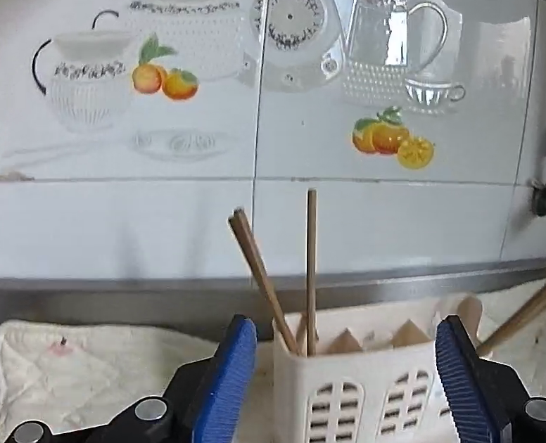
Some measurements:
> Estimate how far pixel (97, 305) lies from the white utensil caddy seen at (362, 411) in the physical scene. I need it in cm. Number only.
28.7
> I need the depth offset of pixel (127, 369) relative to the white utensil caddy seen at (362, 411), please. I need it in cm. Number only.
12.0
> So how far away from us is pixel (526, 221) in this picture in cm? Number only.
51.7
> Roughly how far is pixel (160, 326) from the quilted mat seen at (116, 394) in the actual scene in cm? Number only.
9.2
> Report the depth value at the quilted mat seen at (116, 394). I need it in cm. Number only.
42.1
